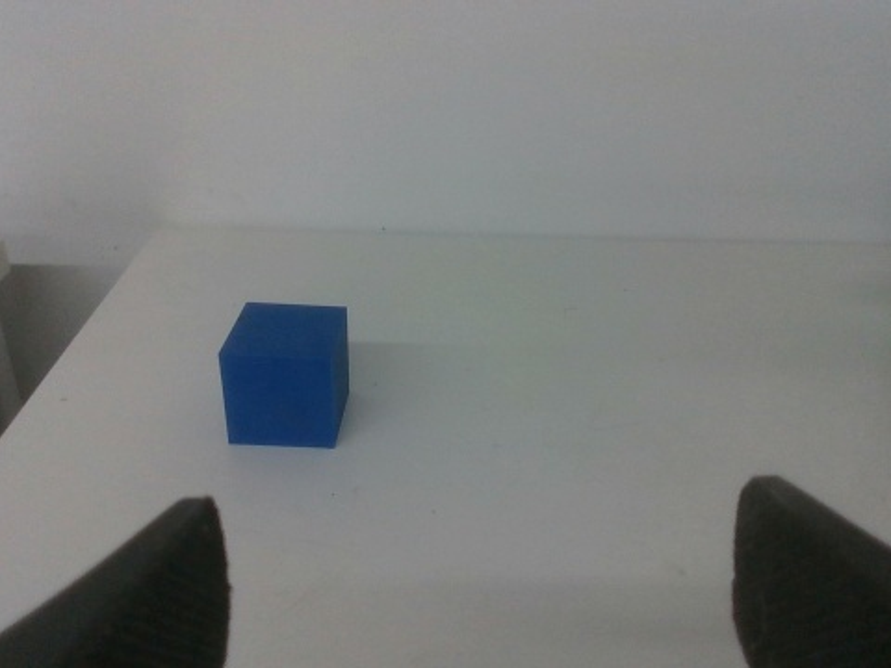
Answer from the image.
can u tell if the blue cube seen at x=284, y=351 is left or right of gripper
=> Going by the photo, left.
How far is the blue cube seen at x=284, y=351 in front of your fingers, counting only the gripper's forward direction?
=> 255 millimeters in the pointing direction.
